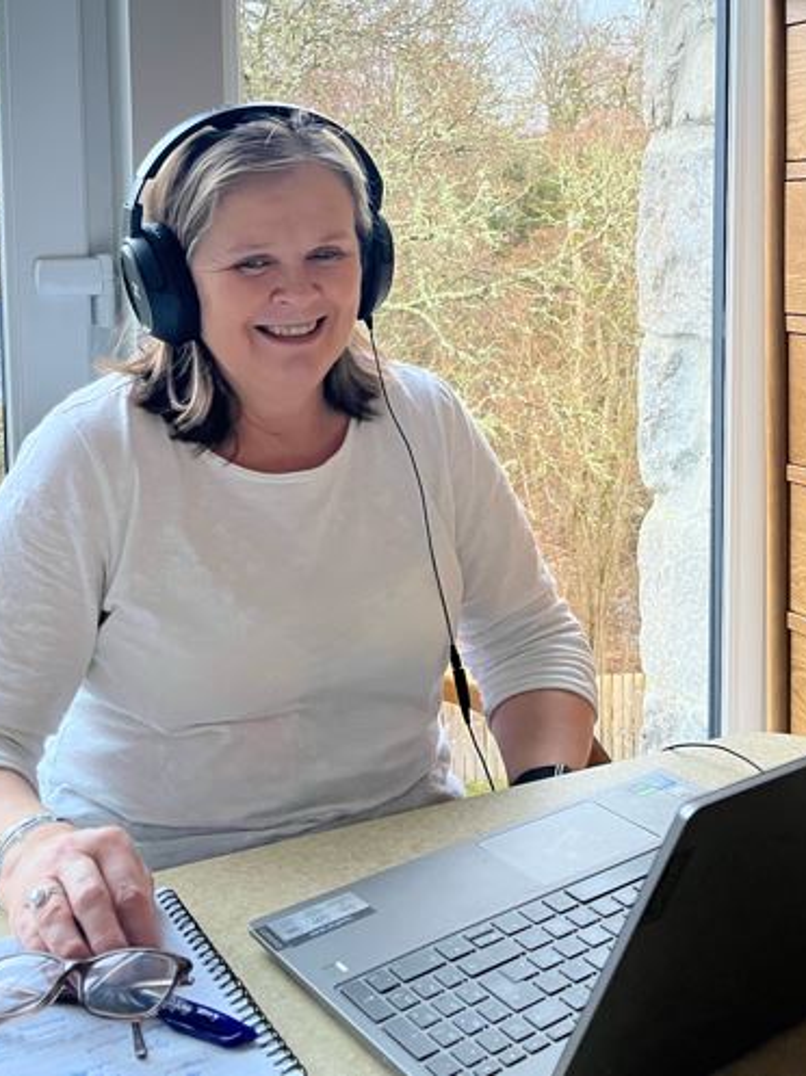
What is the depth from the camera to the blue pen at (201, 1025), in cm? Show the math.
Edge pixels: (161, 1008), (255, 1041)
Real span across the view ≈ 5.7 cm
Apparent span = √((255 − 161)² + (1041 − 1008)²) = 100 px
Focal length ≈ 1410 px
Distance from the camera = focal length × real span / apparent span = 1410 × 5.7 / 100 = 80.4 cm
